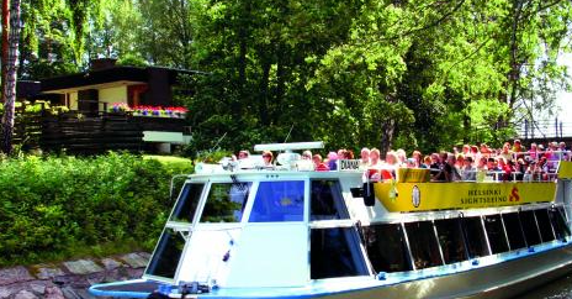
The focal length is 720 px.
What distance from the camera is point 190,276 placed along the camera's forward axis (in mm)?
12421

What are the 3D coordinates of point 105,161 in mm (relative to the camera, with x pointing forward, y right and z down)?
(20742, -5077, 337)

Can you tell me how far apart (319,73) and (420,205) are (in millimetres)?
9863

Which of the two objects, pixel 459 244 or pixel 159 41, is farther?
pixel 159 41

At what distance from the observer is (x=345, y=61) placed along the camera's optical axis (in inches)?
810

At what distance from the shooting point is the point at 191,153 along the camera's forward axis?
75.3ft

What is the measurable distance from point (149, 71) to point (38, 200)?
23.6 metres

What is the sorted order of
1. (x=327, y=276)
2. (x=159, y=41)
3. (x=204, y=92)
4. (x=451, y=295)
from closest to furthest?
1. (x=327, y=276)
2. (x=451, y=295)
3. (x=204, y=92)
4. (x=159, y=41)

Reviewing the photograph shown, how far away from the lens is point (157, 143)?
32.6 metres

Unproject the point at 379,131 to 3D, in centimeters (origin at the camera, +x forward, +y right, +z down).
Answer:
(2904, 378, -73)

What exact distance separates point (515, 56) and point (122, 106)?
64.1 feet

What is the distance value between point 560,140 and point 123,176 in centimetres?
3440

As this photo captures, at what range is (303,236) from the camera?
12379mm

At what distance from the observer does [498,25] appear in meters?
18.1

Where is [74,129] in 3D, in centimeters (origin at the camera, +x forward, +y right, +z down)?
(2938, -839, -80)

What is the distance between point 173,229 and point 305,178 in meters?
2.61

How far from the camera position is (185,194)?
1367 cm

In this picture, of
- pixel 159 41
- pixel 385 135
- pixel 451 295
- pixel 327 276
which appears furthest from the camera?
pixel 159 41

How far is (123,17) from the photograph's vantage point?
182 feet

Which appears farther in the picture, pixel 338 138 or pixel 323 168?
pixel 338 138

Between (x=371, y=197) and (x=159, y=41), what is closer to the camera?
(x=371, y=197)

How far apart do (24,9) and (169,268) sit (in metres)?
25.3

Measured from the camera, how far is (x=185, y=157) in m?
25.9
